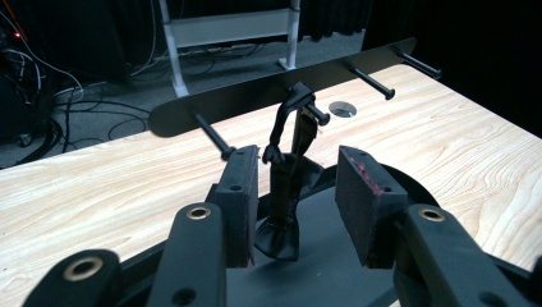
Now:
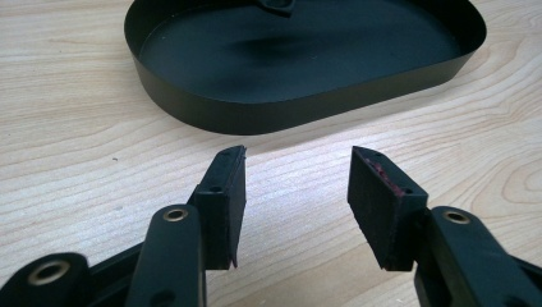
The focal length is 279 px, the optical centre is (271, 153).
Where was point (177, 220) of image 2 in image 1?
on the gripper
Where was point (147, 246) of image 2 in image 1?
on the gripper
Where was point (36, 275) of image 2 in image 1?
on the gripper
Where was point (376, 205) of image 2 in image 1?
on the gripper
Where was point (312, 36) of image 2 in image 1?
[313, 246]
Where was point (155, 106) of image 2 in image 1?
out of view
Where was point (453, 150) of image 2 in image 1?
out of view
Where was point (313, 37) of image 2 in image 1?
[314, 247]
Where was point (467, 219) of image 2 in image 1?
on the gripper
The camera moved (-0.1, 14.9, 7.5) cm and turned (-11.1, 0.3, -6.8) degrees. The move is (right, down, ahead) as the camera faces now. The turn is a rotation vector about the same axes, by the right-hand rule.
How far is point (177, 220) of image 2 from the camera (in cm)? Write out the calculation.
Match in image 1: it moves with the camera, so can't triangulate
Depth by eye ~ 6.7 cm
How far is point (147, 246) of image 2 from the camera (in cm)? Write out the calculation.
Match in image 1: it moves with the camera, so can't triangulate
Depth by eye ~ 5.8 cm
